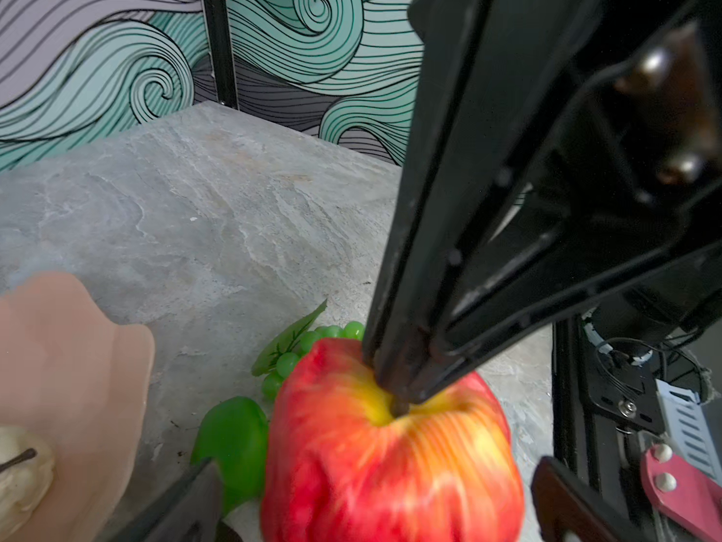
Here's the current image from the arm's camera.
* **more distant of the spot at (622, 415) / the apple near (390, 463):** spot at (622, 415)
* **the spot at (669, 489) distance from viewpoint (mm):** 227
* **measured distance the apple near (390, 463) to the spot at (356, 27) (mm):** 687
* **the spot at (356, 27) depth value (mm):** 594
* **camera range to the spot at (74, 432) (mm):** 228
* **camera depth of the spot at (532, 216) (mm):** 88
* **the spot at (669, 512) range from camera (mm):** 225
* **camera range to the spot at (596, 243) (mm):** 72
